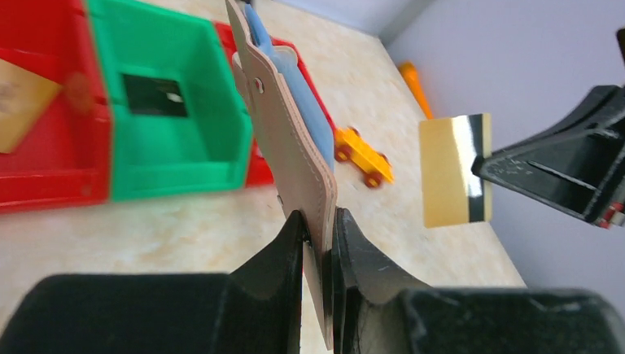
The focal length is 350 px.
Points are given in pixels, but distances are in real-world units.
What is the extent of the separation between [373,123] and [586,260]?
50.2 cm

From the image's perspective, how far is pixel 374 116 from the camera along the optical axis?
0.670 metres

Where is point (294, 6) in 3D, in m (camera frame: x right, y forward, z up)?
(-0.037, 0.703, 0.344)

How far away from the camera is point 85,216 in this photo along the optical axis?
286mm

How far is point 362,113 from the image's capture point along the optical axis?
64.8 centimetres

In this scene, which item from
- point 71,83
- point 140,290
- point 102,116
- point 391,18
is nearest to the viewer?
point 140,290

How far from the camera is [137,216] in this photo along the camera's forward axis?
0.310 meters

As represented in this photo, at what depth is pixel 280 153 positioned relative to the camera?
5.24 inches

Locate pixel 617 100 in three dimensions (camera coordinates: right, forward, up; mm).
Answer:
(216, 239, 54)

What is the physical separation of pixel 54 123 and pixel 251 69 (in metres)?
0.258

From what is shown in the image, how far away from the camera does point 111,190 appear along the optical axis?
0.886 ft

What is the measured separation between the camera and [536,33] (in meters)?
0.697

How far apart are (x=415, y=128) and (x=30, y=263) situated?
680 mm

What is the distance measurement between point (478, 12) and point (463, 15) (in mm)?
34

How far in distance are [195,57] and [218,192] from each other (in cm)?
15.3

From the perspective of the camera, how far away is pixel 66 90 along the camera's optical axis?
0.312 m

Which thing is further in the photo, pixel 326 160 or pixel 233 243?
pixel 233 243

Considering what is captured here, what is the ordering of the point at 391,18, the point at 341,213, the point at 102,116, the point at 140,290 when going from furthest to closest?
the point at 391,18 → the point at 102,116 → the point at 341,213 → the point at 140,290

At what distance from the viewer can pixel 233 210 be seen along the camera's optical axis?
0.373m

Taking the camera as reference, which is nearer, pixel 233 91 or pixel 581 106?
pixel 581 106

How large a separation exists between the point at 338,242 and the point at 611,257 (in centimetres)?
78.3

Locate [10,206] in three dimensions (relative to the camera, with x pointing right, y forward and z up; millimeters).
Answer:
(-198, 235, -19)

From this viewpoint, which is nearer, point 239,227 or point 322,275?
point 322,275
